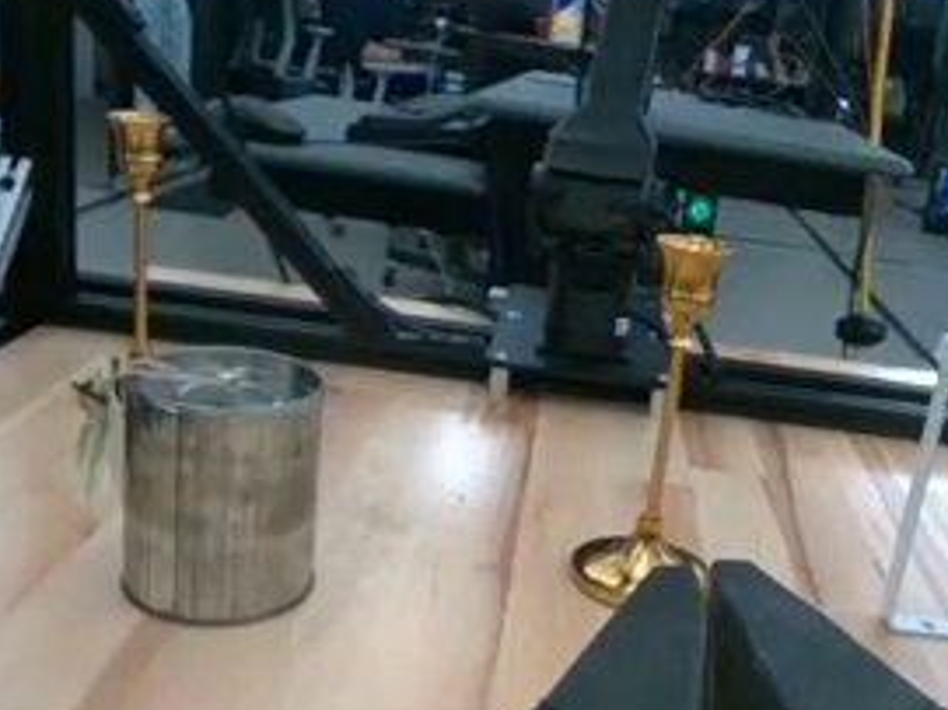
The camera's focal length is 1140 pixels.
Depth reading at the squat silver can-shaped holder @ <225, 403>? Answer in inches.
roughly 17 inches
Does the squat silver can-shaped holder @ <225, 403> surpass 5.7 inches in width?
no
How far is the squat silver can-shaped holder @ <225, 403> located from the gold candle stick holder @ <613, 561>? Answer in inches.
roughly 8 inches
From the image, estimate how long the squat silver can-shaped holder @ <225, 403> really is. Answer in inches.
roughly 4 inches
